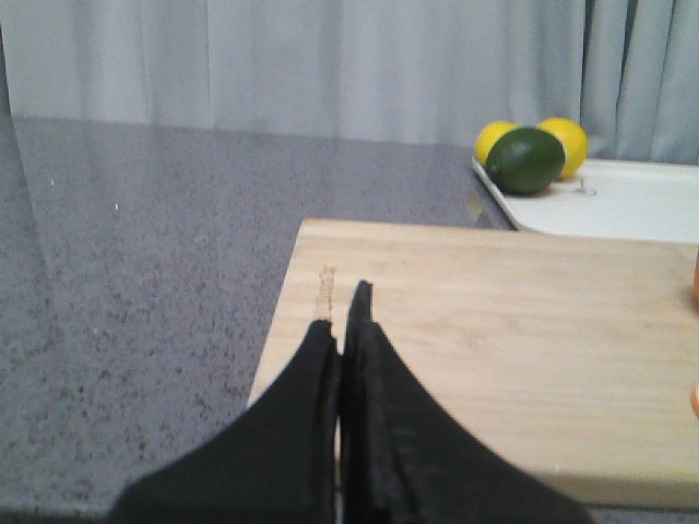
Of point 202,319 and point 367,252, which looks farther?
point 367,252

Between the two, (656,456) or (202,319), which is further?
(202,319)

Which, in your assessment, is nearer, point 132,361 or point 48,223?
point 132,361

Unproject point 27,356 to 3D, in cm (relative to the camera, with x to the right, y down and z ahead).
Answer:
(-16.0, 5.9, 26.7)

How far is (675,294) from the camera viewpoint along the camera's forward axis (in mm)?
335

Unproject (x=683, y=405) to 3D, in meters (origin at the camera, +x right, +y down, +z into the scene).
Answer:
(0.145, 0.073, 0.235)

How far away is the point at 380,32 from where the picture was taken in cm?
72.4

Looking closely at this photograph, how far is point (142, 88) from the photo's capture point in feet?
2.51

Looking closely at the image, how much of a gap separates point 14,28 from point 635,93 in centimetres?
85.4

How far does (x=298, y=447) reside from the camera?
69 millimetres

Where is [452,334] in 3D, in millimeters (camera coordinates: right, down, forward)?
(53, 50, 276)

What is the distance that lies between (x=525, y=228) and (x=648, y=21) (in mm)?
451

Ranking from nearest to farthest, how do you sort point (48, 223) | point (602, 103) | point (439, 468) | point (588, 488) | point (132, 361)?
point (439, 468) → point (588, 488) → point (132, 361) → point (48, 223) → point (602, 103)

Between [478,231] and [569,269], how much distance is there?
7.6cm

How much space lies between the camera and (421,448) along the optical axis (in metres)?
0.07

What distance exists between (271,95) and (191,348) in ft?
1.80

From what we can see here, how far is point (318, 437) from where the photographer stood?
0.08 m

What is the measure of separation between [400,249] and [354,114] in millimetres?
438

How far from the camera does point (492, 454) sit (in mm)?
71

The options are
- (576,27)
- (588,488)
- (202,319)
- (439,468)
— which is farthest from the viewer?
(576,27)

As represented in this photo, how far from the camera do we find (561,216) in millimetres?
508

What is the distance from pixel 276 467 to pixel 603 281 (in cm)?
33.2

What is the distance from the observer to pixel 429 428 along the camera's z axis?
7.7 centimetres
